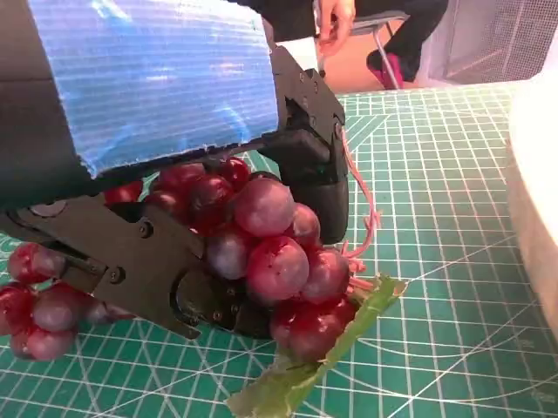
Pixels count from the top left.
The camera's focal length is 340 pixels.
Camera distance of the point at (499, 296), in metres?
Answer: 0.133 m.
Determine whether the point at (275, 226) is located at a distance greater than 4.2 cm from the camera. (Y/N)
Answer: Y.
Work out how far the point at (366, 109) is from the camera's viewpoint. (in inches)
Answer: 10.6 in.
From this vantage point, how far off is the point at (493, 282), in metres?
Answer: 0.138 m.
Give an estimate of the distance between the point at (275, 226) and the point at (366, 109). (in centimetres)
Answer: 20.4 cm.
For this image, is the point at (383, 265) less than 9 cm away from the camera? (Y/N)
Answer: N.
